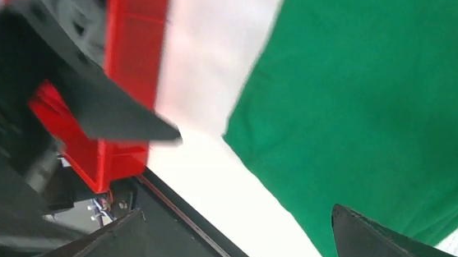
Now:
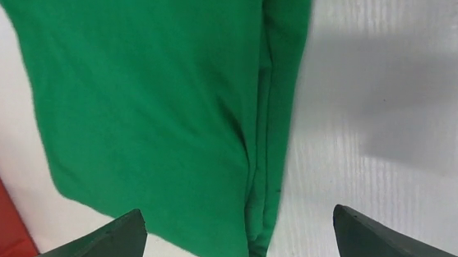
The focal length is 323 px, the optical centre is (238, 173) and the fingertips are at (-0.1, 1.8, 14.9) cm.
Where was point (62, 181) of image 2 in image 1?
[234, 128]
